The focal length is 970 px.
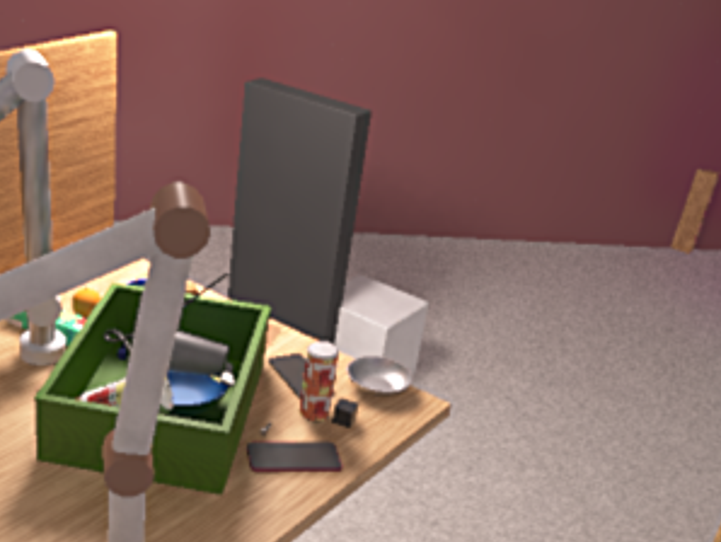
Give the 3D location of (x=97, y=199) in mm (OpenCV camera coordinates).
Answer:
(-576, -159, 2093)

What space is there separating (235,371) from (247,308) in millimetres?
120

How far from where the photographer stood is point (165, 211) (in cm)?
100.6

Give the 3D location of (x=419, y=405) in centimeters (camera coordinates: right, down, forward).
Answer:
(10.4, 24.1, 175.7)

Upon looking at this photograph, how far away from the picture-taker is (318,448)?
1.580 metres

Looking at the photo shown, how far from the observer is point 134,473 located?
3.768 ft

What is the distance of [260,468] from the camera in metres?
1.510

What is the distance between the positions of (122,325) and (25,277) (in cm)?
79.4

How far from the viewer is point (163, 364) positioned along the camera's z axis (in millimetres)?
1104

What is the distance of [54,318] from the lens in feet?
5.453

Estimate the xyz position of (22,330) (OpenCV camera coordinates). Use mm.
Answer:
(-644, 111, 1788)

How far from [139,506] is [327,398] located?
51.0cm

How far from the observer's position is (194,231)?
1.024 metres

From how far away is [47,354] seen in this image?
1.679 m

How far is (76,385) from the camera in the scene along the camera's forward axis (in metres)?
1.573
